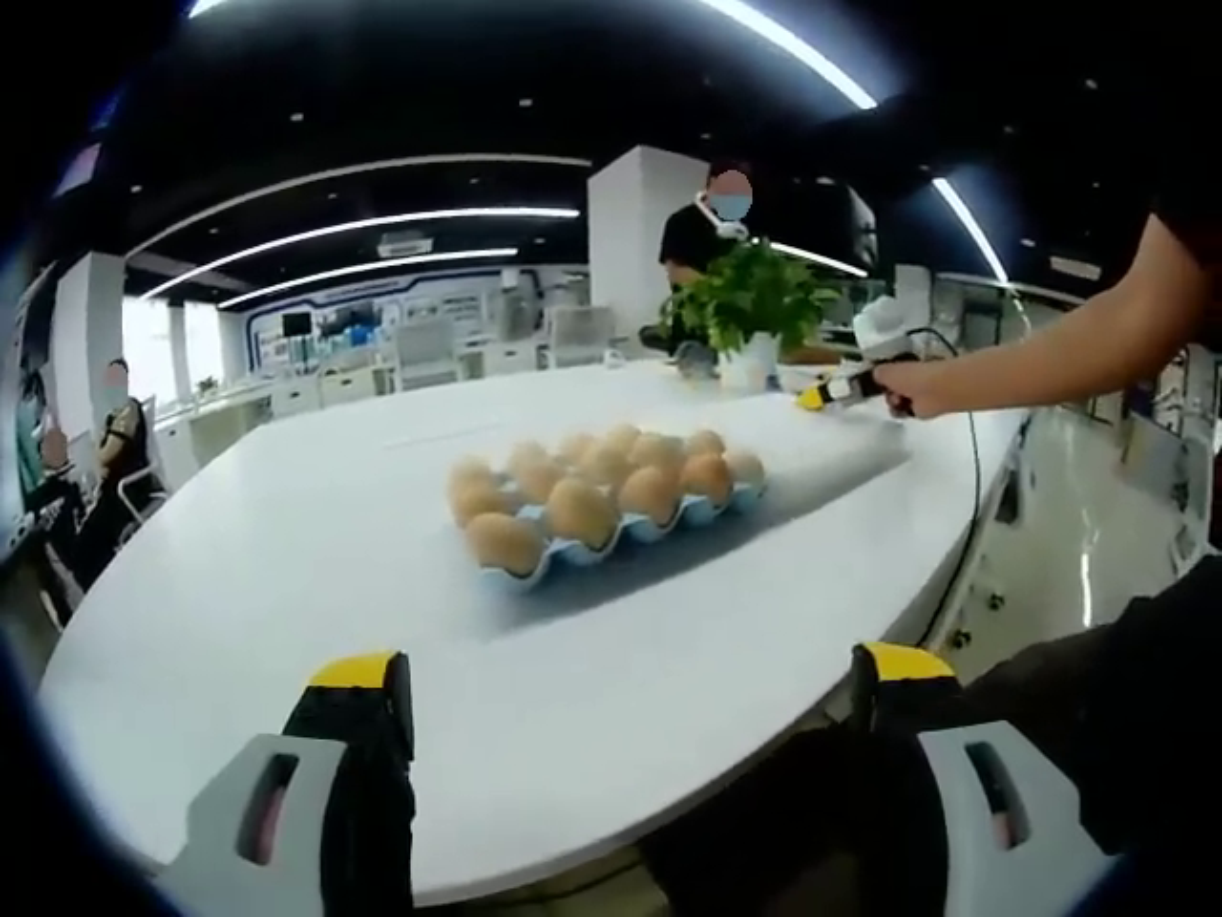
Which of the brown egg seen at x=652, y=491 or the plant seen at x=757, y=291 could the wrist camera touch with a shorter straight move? the brown egg
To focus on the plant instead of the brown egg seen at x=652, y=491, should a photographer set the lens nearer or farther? farther
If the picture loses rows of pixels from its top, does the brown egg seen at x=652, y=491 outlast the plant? yes
